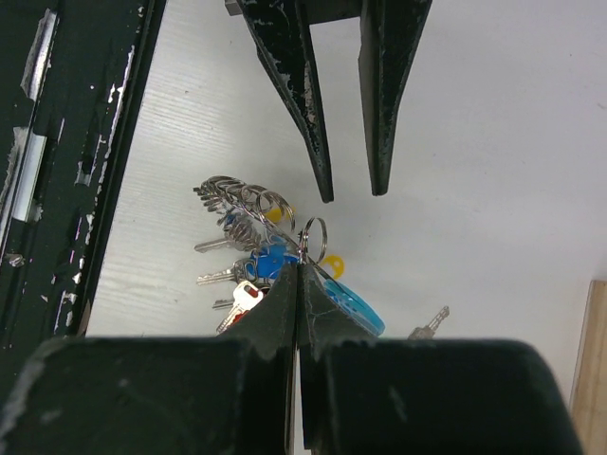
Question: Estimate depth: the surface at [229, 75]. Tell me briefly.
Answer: Estimated at 31.9 cm.

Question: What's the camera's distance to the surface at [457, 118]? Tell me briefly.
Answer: About 35.7 cm.

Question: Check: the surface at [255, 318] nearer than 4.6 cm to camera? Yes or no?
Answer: no

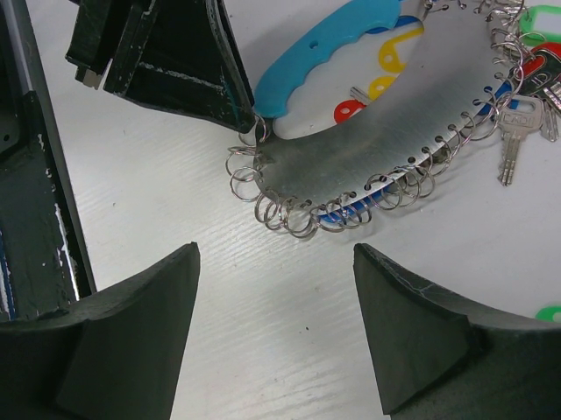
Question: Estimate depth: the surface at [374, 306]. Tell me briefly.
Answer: Estimated at 11.8 cm.

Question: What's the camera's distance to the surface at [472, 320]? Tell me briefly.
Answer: About 6.8 cm.

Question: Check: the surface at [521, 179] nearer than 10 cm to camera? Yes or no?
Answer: no

